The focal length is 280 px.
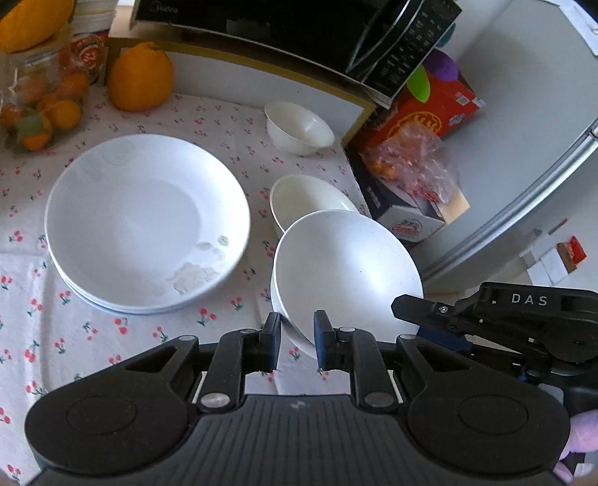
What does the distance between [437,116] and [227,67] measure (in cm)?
52.7

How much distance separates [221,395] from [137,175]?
230 mm

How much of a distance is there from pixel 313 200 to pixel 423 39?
33.4 centimetres

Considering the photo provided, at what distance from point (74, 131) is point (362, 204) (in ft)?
1.311

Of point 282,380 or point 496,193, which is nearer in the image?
point 282,380

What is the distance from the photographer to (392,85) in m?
0.392

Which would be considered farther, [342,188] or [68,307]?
[342,188]

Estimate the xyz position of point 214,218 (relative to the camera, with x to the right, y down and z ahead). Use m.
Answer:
(-0.070, -0.030, 0.231)

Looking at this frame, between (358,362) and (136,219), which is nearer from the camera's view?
(358,362)

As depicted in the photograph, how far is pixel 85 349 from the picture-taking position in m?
0.148

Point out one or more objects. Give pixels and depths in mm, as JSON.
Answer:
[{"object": "cream medium bowl", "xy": [307, 197], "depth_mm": 312}, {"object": "snack bag", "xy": [407, 160], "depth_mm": 613}, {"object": "small bowl", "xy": [299, 126], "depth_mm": 403}, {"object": "white bowl", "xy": [344, 269], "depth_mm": 199}, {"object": "black microwave", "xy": [299, 26], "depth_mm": 285}]

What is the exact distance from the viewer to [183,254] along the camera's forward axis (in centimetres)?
20.8

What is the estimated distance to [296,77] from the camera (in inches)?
15.67

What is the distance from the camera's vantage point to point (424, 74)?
0.410 meters

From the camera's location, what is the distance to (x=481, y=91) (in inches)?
22.57

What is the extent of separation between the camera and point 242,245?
0.679 feet

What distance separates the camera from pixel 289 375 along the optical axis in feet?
0.703

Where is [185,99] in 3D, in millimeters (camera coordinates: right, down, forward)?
(-166, -229, 345)
